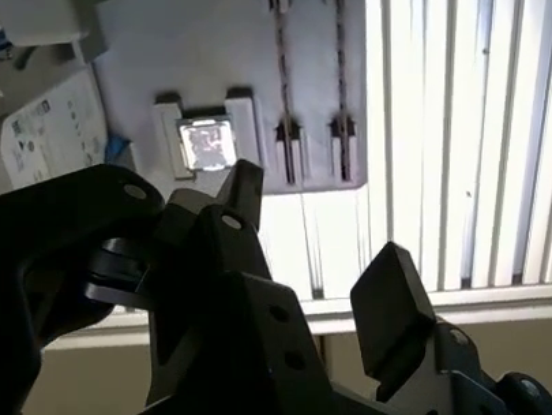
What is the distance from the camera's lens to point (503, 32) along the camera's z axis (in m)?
0.331

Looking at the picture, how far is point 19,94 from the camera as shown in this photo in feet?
0.875

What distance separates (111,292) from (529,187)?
13.81 inches

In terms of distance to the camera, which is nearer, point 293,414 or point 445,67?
point 293,414

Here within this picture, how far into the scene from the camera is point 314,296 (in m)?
0.435

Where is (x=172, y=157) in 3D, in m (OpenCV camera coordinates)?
(-0.069, -0.033, 0.366)

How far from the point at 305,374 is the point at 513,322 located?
17.23 inches

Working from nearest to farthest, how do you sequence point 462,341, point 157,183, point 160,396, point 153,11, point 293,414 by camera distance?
point 293,414
point 160,396
point 462,341
point 153,11
point 157,183

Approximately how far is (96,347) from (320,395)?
45.8cm

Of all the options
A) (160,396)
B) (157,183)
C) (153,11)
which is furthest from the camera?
(157,183)

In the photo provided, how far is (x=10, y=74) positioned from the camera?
0.857 feet

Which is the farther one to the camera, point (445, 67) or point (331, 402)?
point (445, 67)

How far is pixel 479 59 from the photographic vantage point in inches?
13.37

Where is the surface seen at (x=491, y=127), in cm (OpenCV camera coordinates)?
(14.4, -5.3, 35.9)

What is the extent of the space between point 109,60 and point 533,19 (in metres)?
0.261

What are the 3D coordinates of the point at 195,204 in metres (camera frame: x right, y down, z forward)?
(-0.018, -0.001, 0.126)

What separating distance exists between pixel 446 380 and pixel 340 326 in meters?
0.358

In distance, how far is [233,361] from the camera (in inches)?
3.14

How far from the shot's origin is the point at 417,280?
5.45 inches

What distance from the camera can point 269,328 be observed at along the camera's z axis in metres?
0.081

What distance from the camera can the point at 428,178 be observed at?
38.0 centimetres

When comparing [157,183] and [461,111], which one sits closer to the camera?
[461,111]

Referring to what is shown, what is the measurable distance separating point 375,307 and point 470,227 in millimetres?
284
